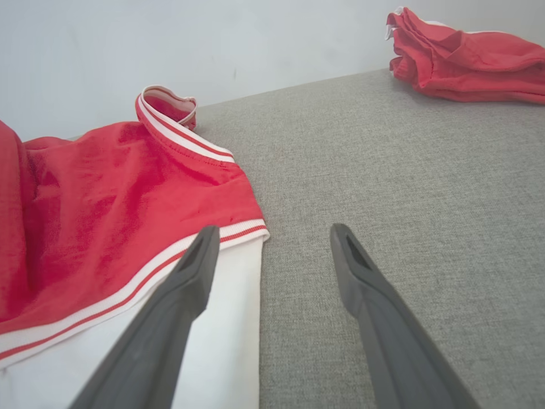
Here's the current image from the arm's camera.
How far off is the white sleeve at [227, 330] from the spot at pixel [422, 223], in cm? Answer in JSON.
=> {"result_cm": 12.1}
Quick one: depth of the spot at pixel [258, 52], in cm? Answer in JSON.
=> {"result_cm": 51.0}
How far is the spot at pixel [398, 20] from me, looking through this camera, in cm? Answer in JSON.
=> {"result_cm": 29.0}
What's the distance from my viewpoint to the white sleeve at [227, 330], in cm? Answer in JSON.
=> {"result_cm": 13.1}
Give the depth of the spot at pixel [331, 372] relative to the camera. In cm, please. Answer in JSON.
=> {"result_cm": 10.9}
